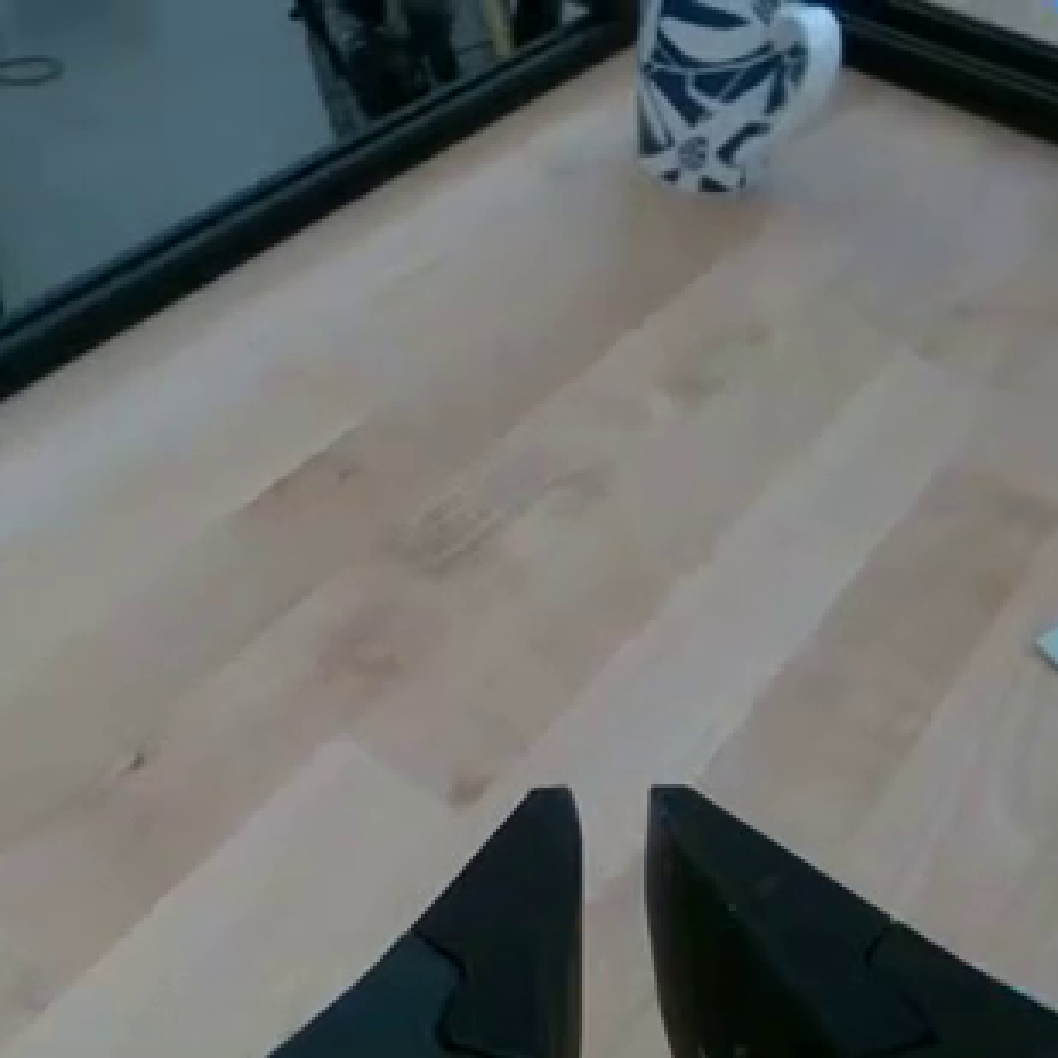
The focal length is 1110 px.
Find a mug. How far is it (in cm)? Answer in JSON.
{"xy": [741, 56], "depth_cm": 49.7}
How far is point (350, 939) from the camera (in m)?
0.299
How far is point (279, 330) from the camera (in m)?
0.466
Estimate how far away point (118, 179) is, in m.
2.164
